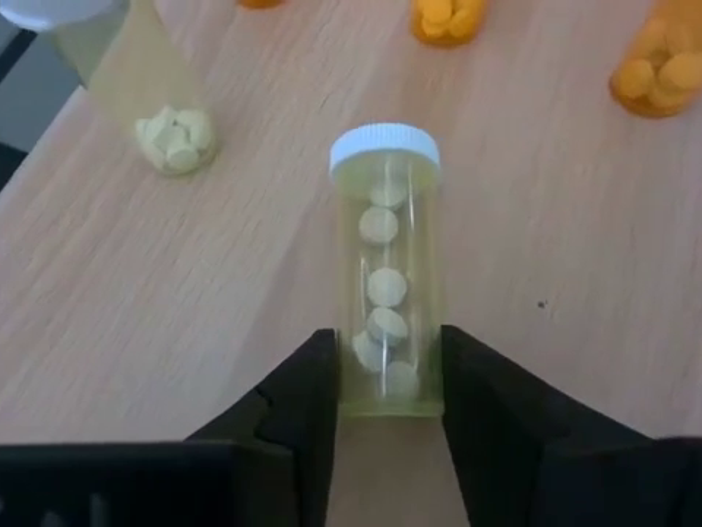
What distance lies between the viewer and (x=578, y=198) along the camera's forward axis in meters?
0.124

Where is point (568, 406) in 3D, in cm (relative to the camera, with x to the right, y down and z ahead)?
(3.1, 2.1, 6.8)

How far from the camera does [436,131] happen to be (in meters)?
0.134

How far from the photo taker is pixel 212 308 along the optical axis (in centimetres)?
11.9

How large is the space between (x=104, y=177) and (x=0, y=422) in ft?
0.227

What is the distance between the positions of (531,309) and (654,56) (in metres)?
0.073

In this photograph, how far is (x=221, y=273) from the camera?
0.402 feet

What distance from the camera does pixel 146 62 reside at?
0.336 feet

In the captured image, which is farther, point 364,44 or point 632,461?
point 364,44

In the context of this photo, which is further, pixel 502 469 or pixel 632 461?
pixel 502 469

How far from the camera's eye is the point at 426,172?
0.112m

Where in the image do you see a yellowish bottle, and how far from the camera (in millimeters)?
(382,278), 112 millimeters

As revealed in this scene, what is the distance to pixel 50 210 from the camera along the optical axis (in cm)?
13.2

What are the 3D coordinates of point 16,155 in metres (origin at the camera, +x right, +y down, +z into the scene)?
(-0.980, -0.315, 1.354)

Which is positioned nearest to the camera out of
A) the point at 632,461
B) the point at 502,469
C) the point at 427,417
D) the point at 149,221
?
the point at 632,461

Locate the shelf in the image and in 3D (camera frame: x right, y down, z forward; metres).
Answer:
[569, 264], at (0.054, 0.000, 0.118)

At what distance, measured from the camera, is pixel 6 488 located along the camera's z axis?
3.5 centimetres

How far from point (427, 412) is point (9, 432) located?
9.9cm

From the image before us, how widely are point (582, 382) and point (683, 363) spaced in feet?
0.076
